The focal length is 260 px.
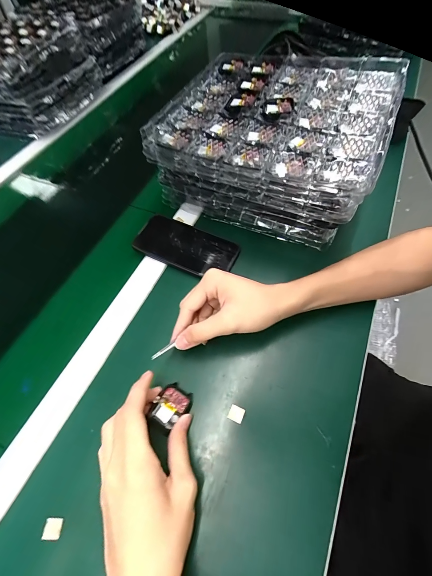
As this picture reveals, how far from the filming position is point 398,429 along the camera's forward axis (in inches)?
16.54

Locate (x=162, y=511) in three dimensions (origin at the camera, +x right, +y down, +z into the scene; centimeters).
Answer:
(-4.3, 18.0, 20.5)

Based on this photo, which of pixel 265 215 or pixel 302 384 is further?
pixel 265 215

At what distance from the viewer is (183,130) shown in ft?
1.191

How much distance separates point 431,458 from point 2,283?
1.372 m

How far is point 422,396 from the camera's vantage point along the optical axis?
43.2 centimetres

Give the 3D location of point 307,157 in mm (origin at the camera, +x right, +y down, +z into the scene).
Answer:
(111, -158, 310)

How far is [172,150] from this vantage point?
339 millimetres

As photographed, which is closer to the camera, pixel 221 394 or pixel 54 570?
pixel 221 394

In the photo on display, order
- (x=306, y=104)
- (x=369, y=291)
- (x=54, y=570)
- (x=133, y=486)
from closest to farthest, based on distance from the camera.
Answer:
(x=133, y=486) < (x=369, y=291) < (x=306, y=104) < (x=54, y=570)

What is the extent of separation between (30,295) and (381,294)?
127.7cm

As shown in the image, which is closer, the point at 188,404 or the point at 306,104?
the point at 188,404

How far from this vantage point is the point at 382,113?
326 millimetres

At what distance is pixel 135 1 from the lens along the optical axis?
2.532 ft

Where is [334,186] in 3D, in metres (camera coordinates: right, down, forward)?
(0.130, -0.112, 0.282)

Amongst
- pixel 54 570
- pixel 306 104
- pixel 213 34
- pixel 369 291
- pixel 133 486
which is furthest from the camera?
pixel 213 34

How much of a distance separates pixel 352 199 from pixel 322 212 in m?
0.039

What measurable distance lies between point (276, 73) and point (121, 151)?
630 millimetres

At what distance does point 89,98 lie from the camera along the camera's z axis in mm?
686

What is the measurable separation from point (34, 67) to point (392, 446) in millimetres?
1030

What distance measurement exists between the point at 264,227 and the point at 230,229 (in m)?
0.069

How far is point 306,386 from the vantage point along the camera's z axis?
32.8cm

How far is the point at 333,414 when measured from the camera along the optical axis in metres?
0.316
